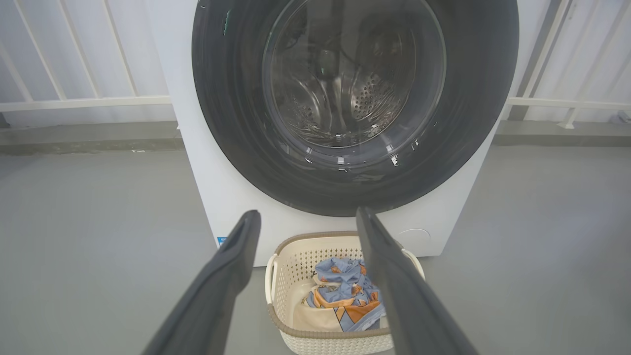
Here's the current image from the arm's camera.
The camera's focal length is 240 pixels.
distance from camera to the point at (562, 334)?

The depth is 47.6 centimeters.

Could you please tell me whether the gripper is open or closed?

It is open.

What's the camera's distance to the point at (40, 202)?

That's 80.3 centimeters.

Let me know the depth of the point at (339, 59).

About 40.1 centimeters.

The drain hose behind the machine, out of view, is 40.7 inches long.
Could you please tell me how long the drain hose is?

40.7 inches

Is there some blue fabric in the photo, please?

Yes, there is.

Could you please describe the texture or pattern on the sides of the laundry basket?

The sides are covered in rows of small holes.

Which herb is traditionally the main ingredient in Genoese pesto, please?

Basil

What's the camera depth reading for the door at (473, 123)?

38.8 centimeters, roughly.

